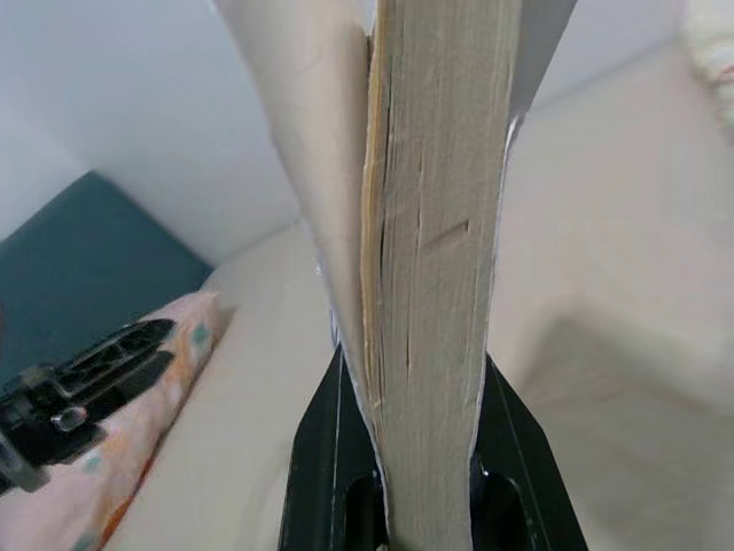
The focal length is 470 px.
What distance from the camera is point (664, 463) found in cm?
33.5

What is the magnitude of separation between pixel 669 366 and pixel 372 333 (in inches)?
16.05

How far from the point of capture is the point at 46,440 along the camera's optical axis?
0.260 meters

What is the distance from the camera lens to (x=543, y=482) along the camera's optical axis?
0.208 feet

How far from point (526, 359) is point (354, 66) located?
46.0 centimetres

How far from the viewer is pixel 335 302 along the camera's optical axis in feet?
0.215

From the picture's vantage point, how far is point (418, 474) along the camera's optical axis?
0.065m

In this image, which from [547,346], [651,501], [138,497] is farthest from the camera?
[138,497]

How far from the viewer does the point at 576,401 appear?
410 millimetres

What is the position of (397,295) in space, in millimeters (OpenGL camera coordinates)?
(4, -4, -63)

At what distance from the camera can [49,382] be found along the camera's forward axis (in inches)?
10.71

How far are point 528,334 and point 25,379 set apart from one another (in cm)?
43.6

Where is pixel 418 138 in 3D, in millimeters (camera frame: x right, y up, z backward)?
(6, 17, -61)

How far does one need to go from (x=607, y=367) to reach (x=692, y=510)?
129mm

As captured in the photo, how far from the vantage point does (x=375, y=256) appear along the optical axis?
0.206ft

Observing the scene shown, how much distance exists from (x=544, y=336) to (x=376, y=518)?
17.93 inches

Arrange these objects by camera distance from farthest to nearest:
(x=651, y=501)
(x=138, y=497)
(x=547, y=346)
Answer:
(x=138, y=497)
(x=547, y=346)
(x=651, y=501)

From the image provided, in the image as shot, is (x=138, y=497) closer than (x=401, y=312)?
No

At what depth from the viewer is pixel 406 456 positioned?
6.5 cm

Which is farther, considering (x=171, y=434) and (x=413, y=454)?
(x=171, y=434)

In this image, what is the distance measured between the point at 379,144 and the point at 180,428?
96.1cm

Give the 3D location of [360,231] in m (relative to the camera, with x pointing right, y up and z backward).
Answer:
(-0.001, 0.005, -0.064)

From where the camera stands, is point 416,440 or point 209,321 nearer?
point 416,440
